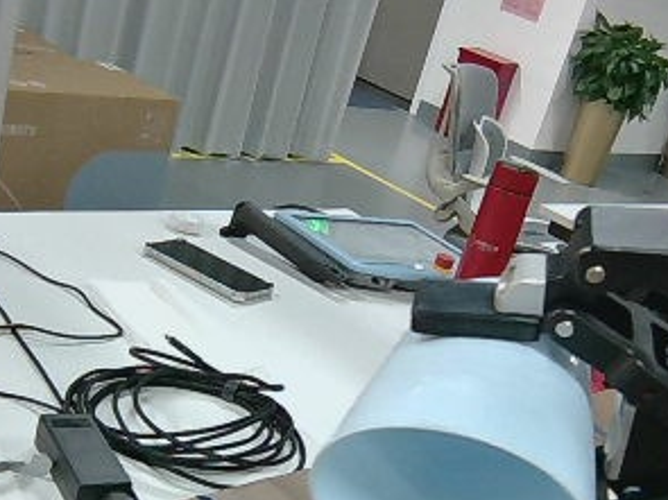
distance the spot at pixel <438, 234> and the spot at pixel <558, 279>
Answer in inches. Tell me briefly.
Roughly 55.1 inches.
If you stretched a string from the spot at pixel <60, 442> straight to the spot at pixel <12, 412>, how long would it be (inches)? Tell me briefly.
I'd say 3.8 inches.
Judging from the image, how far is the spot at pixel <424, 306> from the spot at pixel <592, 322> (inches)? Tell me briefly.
About 2.0 inches, straight-line.
